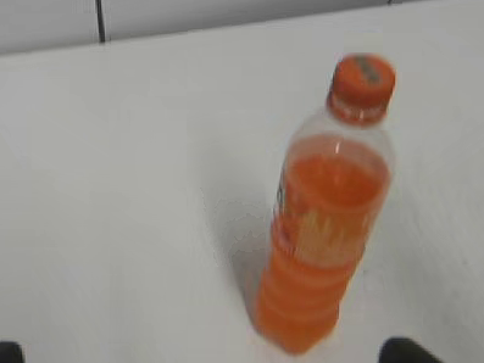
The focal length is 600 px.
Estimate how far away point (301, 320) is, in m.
0.422
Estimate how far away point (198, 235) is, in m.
0.524
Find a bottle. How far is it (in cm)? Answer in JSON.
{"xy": [338, 167], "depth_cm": 32.2}
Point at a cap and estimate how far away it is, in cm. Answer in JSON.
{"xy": [365, 78], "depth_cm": 29.2}
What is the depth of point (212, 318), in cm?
47.2
